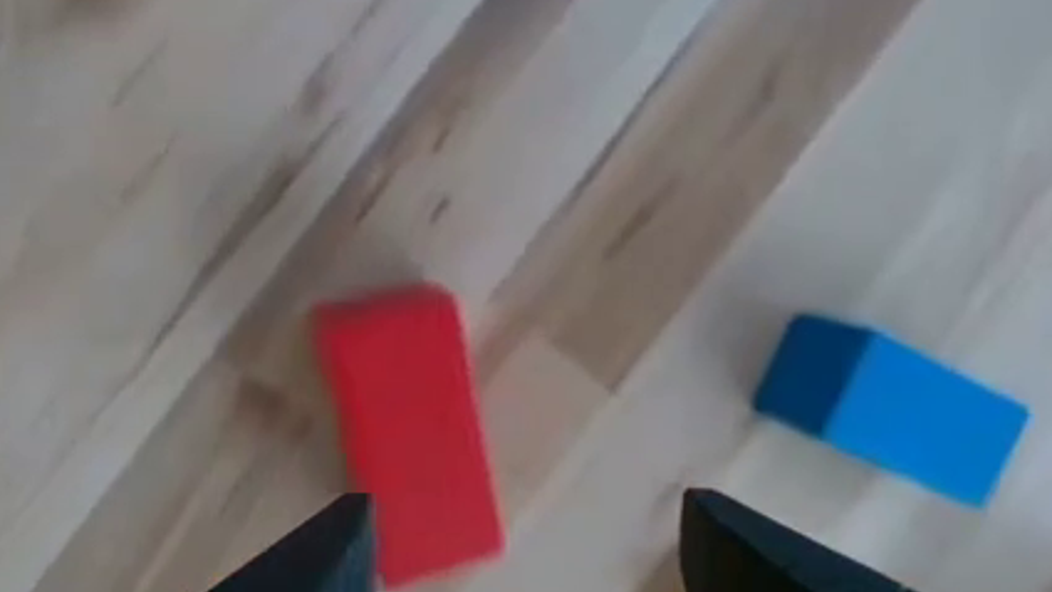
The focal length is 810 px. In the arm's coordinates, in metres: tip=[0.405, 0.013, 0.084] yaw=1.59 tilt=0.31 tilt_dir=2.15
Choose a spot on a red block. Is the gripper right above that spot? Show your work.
Red block: pixel (387, 335)
Spot straight below the gripper: (435, 418)
Error right in the image ≈ -0.011 m
Error up in the image ≈ 0.017 m
Image right, in the arm's axes = (cos(yaw), sin(yaw)) = (cos(1.59), sin(1.59)) = (-0.019, 1.000)
Image up, in the arm's axes = (-sin(yaw), cos(yaw)) = (-1.000, -0.019)
Move = error right × image right + error up × image up = -0.011 × (-0.019, 1.000) + 0.017 × (-1.000, -0.019) = (-0.017, -0.011) m
Goal = tip + move = (0.405, 0.013) + (-0.017, -0.011) = (0.388, 0.002) m
Distance to move = √((-0.017)² + (-0.011)²) = 0.02025 m
Lined up (within 0.02 m)? 0.02025 ≥ 0.02, so no
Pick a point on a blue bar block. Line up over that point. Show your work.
Blue bar block: pixel (855, 387)
Spot straight below the gripper: (435, 418)
Error right in the image ≈ 0.104 m
Error up in the image ≈ 0.002 m
Image right, in the arm's axes = (cos(yaw), sin(yaw)) = (cos(1.59), sin(1.59)) = (-0.019, 1.000)
Image up, in the arm's axes = (-sin(yaw), cos(yaw)) = (-1.000, -0.019)
Move = error right × image right + error up × image up = 0.104 × (-0.019, 1.000) + 0.002 × (-1.000, -0.019) = (-0.004, 0.104) m
Goal = tip + move = (0.405, 0.013) + (-0.004, 0.104) = (0.401, 0.117) m
Distance to move = √((-0.004)² + 0.104²) = 0.104 m
Lined up before moving (within 0.02 m)? 0.104 ≥ 0.02, so no
